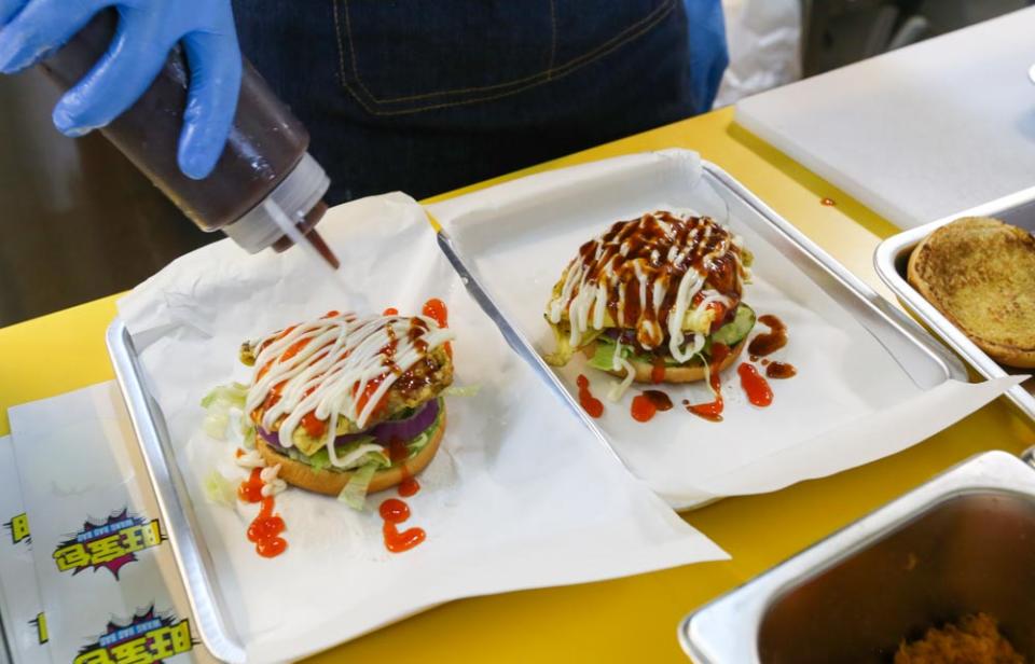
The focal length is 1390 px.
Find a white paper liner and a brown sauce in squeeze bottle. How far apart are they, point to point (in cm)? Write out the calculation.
White paper liner: at (679, 439), depth ≈ 84.1 cm
Brown sauce in squeeze bottle: at (240, 165), depth ≈ 71.3 cm
Offset in the image plane ≈ 28.4 cm
Depth offset = 84.1 − 71.3 = 12.8 cm
Straight-line distance = √(offset in the image plane² + depth offset²) = √(28.4² + 12.8²) = 31.2 cm
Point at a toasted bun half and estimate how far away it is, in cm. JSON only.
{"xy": [342, 478], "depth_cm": 80.0}
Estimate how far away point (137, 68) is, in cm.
67.7
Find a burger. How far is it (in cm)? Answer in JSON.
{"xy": [348, 400], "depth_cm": 79.5}
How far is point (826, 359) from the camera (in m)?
0.879
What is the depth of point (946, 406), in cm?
79.6
